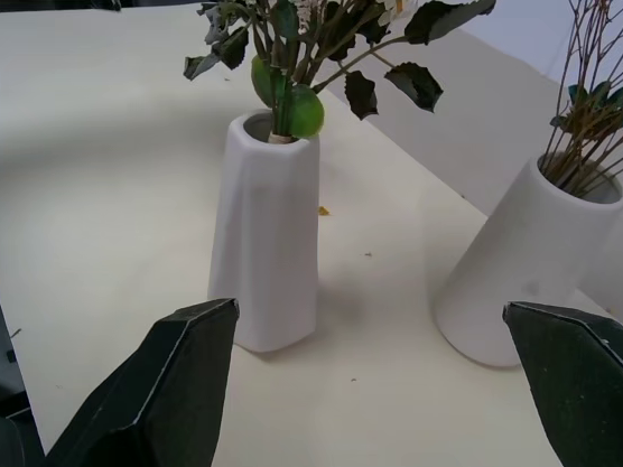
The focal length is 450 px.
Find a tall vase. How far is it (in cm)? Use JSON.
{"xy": [266, 230], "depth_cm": 23.5}
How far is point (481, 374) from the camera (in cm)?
32.6
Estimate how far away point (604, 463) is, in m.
0.070
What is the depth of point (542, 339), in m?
0.087
